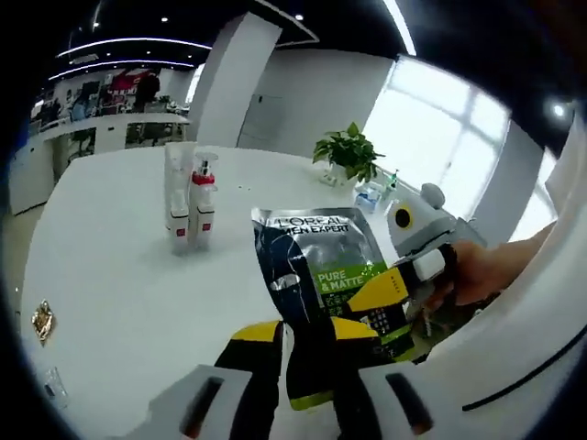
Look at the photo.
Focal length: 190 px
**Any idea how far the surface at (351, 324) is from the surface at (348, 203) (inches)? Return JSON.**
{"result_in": 34}

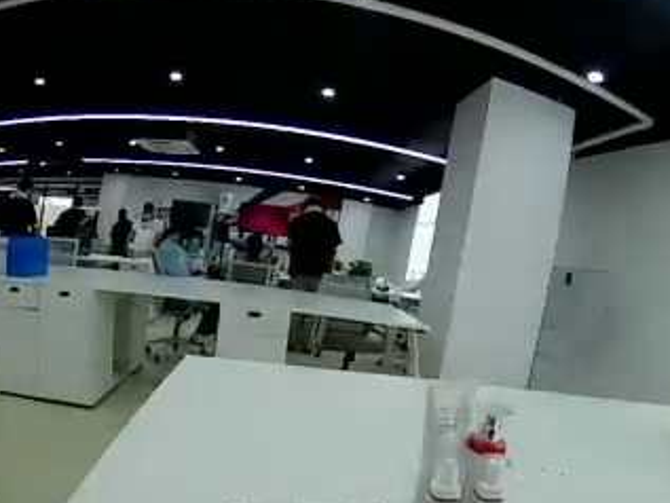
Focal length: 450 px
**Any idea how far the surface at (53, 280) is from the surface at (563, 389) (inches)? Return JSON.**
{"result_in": 150}

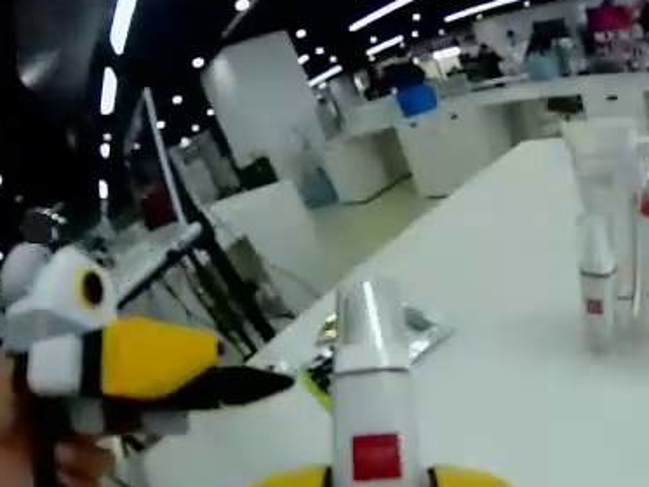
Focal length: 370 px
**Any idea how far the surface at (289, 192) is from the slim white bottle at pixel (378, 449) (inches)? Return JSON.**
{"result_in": 80}

